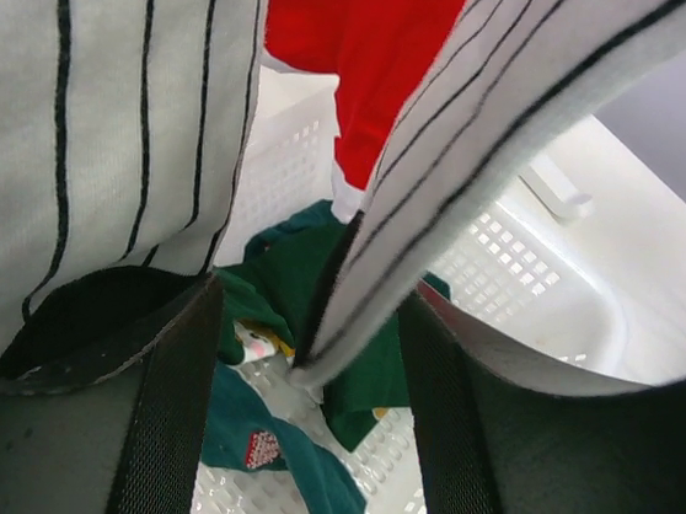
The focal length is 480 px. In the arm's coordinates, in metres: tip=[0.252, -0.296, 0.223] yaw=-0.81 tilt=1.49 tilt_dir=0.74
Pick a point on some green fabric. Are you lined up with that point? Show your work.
Green fabric: at (237, 415)
Going straight down, the gripper lands at: (248, 395)
Offset right in the picture ~ -0.003 m
Offset up in the picture ~ -0.007 m
Picture right, in the arm's axes = (cos(yaw), sin(yaw)) = (cos(-0.81), sin(-0.81)) = (0.689, -0.724)
Picture up, in the arm's axes = (-sin(yaw), cos(yaw)) = (0.724, 0.689)
Move = offset right * picture right + offset up * picture up = -0.003 * (0.689, -0.724) + (-0.007) * (0.724, 0.689) = (-0.007, -0.003) m
New position = tip + move = (0.252, -0.296) + (-0.007, -0.003) = (0.245, -0.299) m
Length of the move = sqrt((-0.007)**2 + (-0.003)**2) = 0.008 m
Lined up (within 0.02 m)? 0.008 < 0.02, so yes
